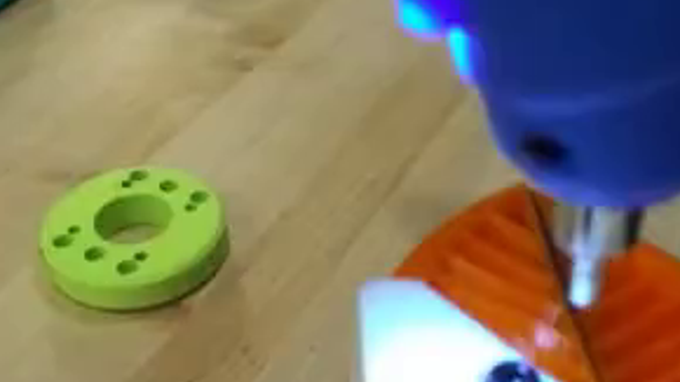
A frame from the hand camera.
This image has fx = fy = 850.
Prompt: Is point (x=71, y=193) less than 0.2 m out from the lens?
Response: No

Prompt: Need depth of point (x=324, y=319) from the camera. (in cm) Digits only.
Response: 39.0

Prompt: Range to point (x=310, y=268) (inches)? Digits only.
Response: 16.4

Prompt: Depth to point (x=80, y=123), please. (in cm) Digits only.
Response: 51.6

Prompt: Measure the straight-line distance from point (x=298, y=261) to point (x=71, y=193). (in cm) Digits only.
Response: 12.0

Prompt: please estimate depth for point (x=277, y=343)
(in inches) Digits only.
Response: 14.9

